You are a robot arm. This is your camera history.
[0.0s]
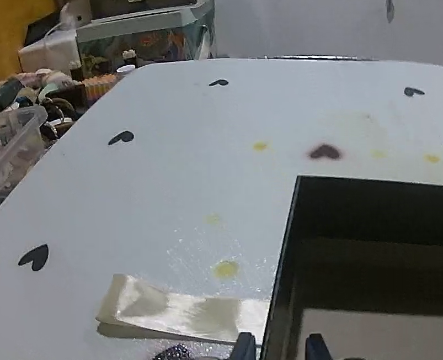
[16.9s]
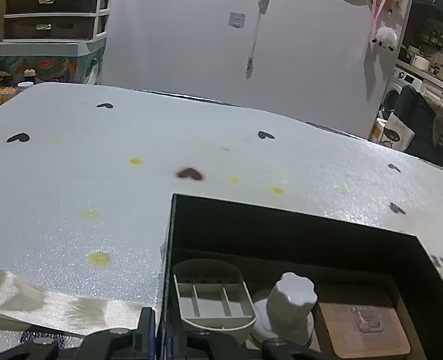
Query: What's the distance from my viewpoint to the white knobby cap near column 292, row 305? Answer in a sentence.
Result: The white knobby cap near column 292, row 305 lies at roughly 8.1 inches from the camera.
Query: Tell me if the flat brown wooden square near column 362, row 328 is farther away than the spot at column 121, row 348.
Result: Yes
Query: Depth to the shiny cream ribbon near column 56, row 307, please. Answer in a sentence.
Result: The camera is separated from the shiny cream ribbon near column 56, row 307 by 7.6 inches.
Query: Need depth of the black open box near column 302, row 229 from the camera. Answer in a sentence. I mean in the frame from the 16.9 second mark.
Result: From where the picture was taken, the black open box near column 302, row 229 is about 9.4 inches away.
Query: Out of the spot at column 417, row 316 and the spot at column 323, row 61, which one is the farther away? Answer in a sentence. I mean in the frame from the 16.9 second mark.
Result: Of the spot at column 417, row 316 and the spot at column 323, row 61, the camera is farther from the spot at column 323, row 61.
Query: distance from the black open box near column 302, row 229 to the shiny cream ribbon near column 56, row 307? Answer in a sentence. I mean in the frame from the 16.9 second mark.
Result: Going straight from the black open box near column 302, row 229 to the shiny cream ribbon near column 56, row 307 covers 6.9 inches.
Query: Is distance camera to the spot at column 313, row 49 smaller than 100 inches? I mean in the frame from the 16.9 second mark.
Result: Yes
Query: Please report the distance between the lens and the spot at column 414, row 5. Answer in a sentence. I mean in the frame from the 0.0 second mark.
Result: The range from the camera to the spot at column 414, row 5 is 44.1 inches.
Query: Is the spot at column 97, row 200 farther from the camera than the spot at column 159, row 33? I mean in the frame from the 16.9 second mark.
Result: No
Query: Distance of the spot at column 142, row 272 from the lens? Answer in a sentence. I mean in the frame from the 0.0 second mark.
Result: The spot at column 142, row 272 sits 10.9 inches from the camera.
